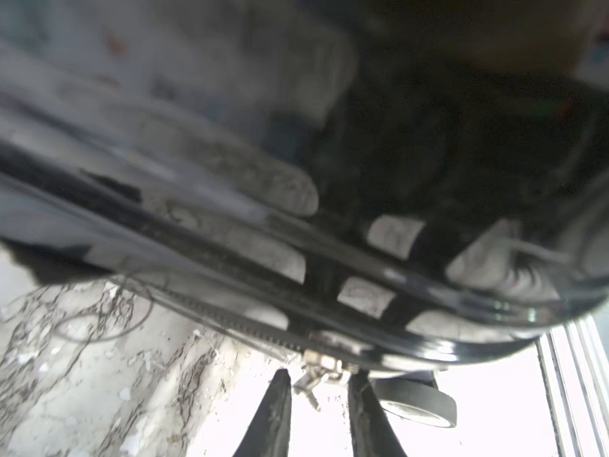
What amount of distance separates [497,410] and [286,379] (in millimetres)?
237

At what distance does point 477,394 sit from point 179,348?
0.244m

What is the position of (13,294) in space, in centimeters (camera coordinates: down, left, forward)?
(3.8, 17.8, 16.3)

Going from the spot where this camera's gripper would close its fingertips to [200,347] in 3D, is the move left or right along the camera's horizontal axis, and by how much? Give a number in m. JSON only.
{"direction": "left", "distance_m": 0.075}

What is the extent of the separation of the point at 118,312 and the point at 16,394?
5.5 cm

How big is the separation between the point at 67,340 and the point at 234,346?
9.8 cm

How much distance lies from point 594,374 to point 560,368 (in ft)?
0.157

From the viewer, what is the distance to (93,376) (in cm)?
15.4

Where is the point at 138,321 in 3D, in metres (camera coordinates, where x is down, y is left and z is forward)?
(0.058, 0.110, 0.174)

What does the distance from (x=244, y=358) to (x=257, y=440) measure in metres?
0.127

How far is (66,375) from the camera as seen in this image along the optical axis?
0.497 feet

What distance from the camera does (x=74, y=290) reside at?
0.569ft

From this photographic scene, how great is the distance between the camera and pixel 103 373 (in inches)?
6.16

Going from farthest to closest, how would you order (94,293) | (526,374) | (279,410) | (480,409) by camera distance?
(526,374)
(480,409)
(94,293)
(279,410)

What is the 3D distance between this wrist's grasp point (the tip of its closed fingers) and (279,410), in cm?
2.6

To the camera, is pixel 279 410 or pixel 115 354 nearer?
pixel 279 410

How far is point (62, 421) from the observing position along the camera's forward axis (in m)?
0.142

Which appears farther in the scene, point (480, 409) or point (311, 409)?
point (480, 409)

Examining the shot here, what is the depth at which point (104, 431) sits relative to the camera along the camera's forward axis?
0.473ft

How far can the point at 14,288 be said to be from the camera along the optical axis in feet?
0.542

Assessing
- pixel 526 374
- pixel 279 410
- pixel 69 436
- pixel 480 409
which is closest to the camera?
pixel 279 410

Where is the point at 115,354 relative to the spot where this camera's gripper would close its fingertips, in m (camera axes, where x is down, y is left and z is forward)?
(0.021, 0.120, 0.068)

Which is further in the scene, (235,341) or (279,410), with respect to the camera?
(235,341)

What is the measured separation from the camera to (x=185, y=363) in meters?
0.169

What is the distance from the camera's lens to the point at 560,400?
23.4 centimetres

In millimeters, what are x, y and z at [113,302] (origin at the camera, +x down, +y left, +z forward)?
(46, 127, 176)

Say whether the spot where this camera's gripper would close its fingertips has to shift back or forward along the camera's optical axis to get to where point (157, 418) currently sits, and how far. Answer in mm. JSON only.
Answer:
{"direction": "forward", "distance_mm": 58}
